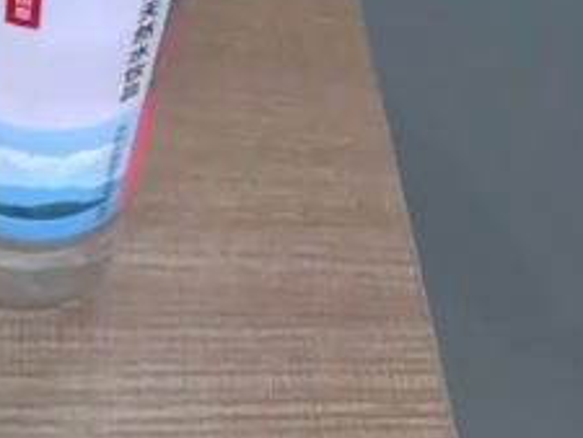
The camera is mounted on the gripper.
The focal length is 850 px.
- Compared with point (374, 382), is point (581, 353) closer to the camera?
- no
- Depth estimate for point (63, 384), please. Roughly is fine. Reply in plain English.
- In camera coordinates, point (63, 384) has a depth of 226 millimeters.
- How much distance separates the camera from point (281, 198)? Roughly is fine. Reply in plain English.
- Along the camera's viewing axis, point (281, 198) is 281 millimeters out.
- How much distance lies between point (581, 353) and point (281, 198), point to point? Roughly is fine. Reply in plain English.
- As the crow flies, point (581, 353) to point (281, 198) is 1066 millimeters.
- How far away from the viewer does point (205, 431) sit? Roughly is fine. Reply in plain English.
- Point (205, 431) has a depth from the camera of 233 millimeters.
